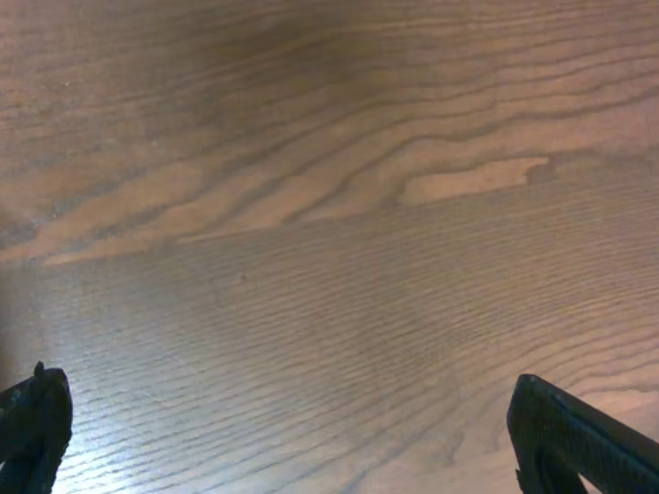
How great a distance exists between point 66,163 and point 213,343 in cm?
13.5

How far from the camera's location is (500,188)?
12.84 inches

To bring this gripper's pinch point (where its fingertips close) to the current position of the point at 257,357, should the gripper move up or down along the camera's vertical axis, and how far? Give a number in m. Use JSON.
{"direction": "down", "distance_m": 0.034}

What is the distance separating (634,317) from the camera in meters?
0.360

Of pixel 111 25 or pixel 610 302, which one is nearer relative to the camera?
pixel 111 25

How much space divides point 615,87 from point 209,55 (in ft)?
1.003

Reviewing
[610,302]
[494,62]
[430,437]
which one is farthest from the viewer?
[610,302]

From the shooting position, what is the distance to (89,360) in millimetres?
243

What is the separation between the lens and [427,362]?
30.7cm

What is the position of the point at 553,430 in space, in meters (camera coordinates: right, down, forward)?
(0.040, 0.033, 0.084)

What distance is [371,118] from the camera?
298 millimetres

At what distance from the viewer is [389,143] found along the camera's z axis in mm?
301

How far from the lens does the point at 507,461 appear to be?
324 mm

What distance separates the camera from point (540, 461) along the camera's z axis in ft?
0.292

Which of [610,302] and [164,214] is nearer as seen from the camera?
[164,214]

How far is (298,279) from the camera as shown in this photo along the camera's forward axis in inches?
11.05

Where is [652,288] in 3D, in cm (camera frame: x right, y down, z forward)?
(24.8, 3.2, 36.6)

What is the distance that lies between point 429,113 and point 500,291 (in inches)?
5.28

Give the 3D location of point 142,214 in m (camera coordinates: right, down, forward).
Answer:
(-0.110, -0.019, 0.253)

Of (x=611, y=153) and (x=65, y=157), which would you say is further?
(x=611, y=153)

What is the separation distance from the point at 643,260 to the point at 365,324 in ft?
0.758

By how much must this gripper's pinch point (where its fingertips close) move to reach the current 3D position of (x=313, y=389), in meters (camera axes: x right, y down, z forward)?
(-0.002, 0.055, 0.188)

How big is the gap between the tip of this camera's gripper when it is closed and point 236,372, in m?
0.185

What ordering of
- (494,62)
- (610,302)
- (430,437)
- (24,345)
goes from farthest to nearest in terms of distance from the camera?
(610,302)
(494,62)
(430,437)
(24,345)

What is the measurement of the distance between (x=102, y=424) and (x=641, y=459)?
0.259 metres

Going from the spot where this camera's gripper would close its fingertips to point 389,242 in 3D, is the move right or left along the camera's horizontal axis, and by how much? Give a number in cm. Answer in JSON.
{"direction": "right", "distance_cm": 4.8}

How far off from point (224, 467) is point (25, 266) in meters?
0.165
